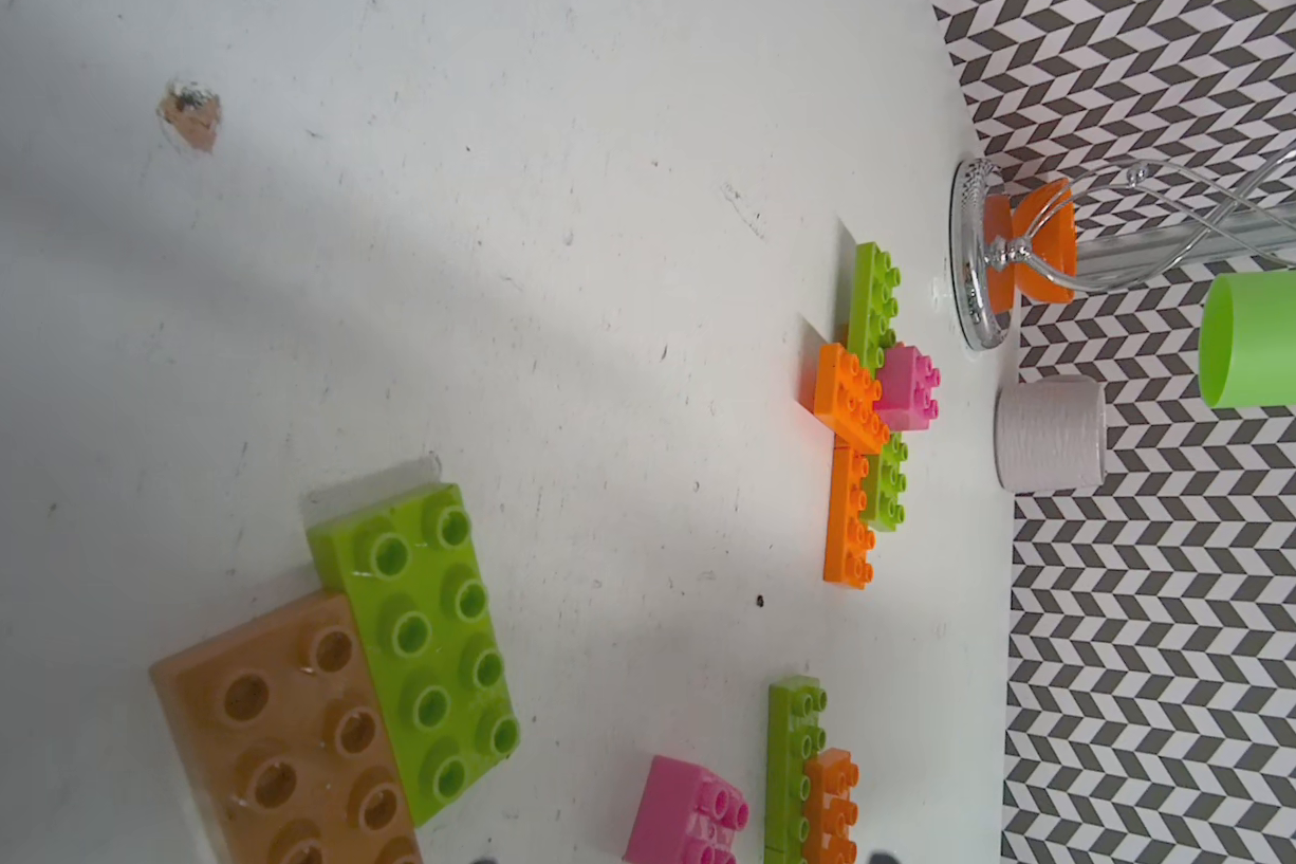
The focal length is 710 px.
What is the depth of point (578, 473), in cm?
21.1
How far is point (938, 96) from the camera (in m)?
0.556
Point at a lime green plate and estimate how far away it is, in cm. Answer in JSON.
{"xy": [433, 646], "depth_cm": 15.8}
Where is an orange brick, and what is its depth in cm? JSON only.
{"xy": [830, 834], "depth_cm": 30.4}
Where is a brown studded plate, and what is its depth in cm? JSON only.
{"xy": [292, 777], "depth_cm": 13.0}
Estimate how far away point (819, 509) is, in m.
0.358
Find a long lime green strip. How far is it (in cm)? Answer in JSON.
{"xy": [784, 756], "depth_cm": 29.8}
